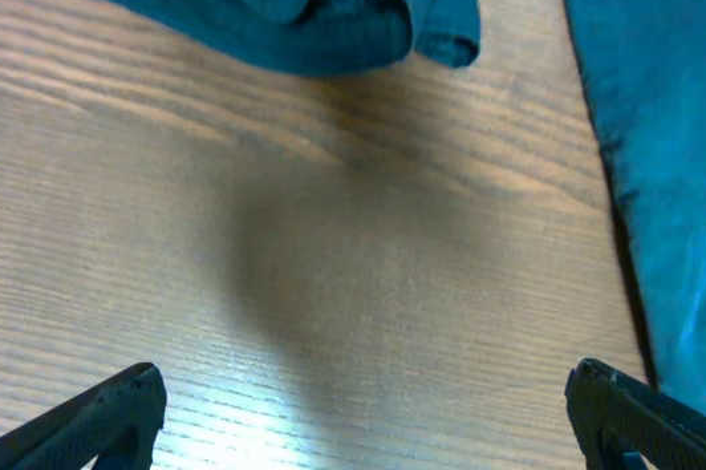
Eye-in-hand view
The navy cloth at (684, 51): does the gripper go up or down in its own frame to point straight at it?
up

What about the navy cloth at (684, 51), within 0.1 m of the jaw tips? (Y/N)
N

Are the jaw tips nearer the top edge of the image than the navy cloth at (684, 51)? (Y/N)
N

